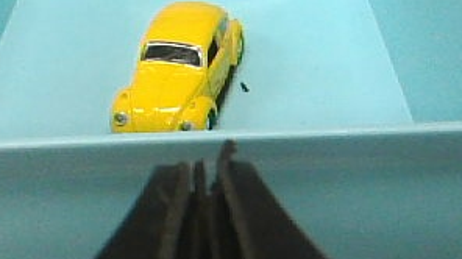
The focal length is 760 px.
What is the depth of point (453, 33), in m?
0.31
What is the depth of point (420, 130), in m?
0.21
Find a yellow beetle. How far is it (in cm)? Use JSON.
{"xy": [194, 42], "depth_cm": 36.3}
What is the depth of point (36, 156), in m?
0.21
